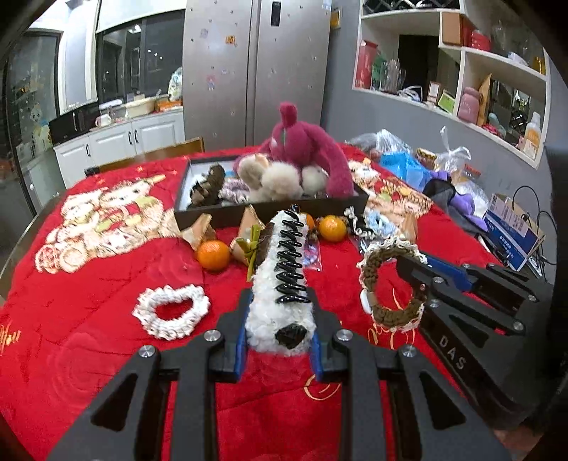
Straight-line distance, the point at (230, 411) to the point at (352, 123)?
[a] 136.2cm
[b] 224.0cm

a

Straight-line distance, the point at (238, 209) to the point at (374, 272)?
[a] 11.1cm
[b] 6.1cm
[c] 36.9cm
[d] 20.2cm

d

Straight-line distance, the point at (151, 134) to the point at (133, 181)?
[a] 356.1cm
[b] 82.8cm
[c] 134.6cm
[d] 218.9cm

c

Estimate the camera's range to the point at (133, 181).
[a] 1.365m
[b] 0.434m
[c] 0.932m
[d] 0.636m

b

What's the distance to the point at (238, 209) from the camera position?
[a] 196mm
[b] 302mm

b

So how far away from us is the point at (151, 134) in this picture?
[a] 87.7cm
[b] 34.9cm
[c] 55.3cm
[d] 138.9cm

d

